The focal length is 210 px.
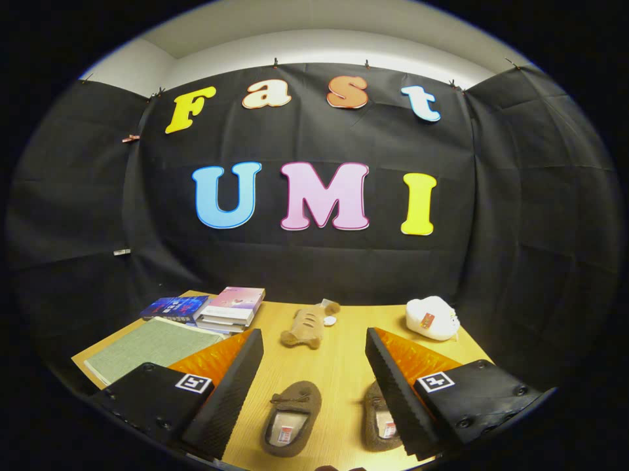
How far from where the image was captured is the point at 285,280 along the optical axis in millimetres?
898

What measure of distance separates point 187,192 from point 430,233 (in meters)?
1.146

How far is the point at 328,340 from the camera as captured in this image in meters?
0.551

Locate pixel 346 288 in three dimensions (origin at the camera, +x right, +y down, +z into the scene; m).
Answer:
(0.140, 0.261, 0.897)

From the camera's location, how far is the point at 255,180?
85.1 cm

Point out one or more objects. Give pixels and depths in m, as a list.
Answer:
- green mat [152, 347]: 0.346 m
- plush toy [303, 327]: 0.546 m
- wooden table [346, 366]: 0.424 m

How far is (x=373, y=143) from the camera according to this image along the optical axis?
833 mm

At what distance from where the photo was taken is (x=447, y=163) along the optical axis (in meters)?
0.842

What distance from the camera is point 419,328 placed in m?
0.502

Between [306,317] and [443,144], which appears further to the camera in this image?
[443,144]

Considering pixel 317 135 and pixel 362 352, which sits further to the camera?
pixel 317 135

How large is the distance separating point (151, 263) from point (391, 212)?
4.162 ft

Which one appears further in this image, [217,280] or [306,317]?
[217,280]

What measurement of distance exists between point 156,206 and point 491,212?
166.5 cm

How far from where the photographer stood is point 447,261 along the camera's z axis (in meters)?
0.901

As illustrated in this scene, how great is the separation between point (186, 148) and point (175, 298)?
79.5cm

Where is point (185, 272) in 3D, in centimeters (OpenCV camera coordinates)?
(-68.1, 21.6, 97.6)

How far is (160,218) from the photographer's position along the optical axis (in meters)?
0.900
